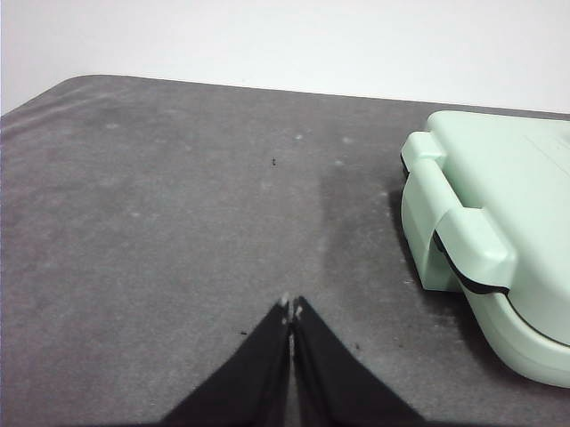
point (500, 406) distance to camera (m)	0.228
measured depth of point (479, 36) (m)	0.638
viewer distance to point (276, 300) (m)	0.282
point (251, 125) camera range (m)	0.545
